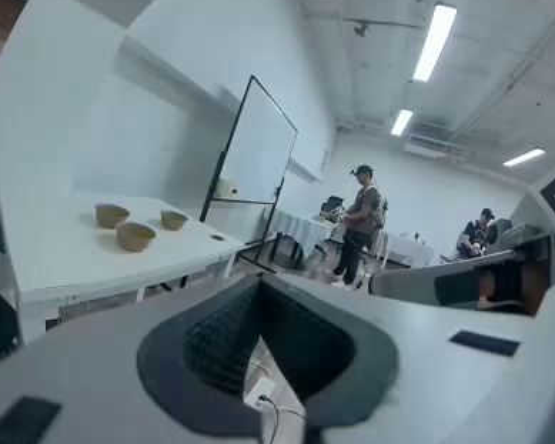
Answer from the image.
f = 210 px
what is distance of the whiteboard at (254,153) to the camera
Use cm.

approximately 159.0 cm

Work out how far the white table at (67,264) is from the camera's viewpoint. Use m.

approximately 0.322 m

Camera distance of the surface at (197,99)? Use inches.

approximately 47.8 in

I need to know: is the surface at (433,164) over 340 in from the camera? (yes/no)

no

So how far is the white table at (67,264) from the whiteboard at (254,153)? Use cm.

approximately 143.7 cm

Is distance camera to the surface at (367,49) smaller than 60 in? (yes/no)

no

